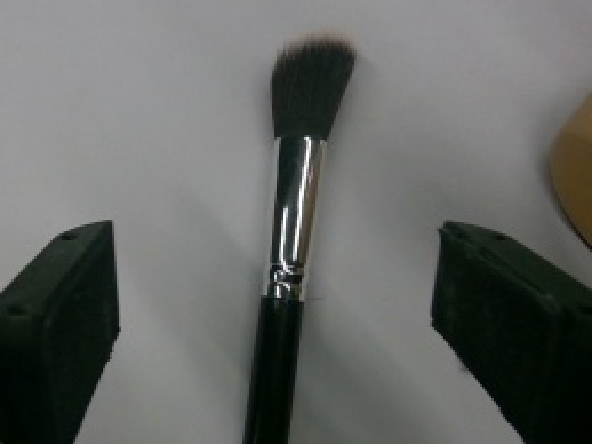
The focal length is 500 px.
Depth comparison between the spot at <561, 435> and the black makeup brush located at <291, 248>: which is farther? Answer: black makeup brush located at <291, 248>
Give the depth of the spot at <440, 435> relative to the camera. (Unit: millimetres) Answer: 140
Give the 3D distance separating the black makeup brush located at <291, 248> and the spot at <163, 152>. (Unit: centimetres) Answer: 5.0
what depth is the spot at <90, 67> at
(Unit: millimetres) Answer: 154
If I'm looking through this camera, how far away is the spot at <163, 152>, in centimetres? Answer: 15.0
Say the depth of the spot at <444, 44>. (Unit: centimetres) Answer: 16.3
